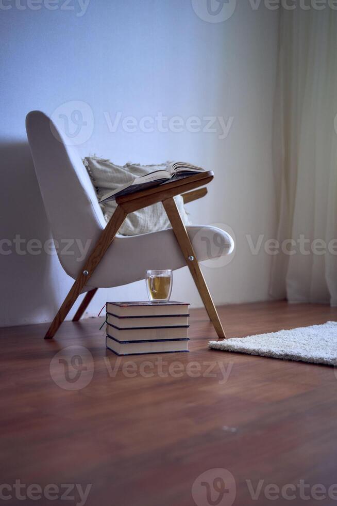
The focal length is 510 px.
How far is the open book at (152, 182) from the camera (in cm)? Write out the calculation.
Edges: (99, 199), (201, 168)
Physical span ≈ 39.4 cm
Span in pixels = √((201 − 99)² + (199 − 168)²) = 107 px
Depth = focal length × physical span ÷ span in pixels = 510 × 39.4 ÷ 107 = 187.8 cm
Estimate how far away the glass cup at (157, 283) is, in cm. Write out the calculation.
Edges: (159, 269), (159, 301)
Physical span ≈ 11.0 cm
Span in pixels = 301 − 269 = 32 px
Depth = focal length × physical span ÷ span in pixels = 510 × 11.0 ÷ 32 = 175.3 cm
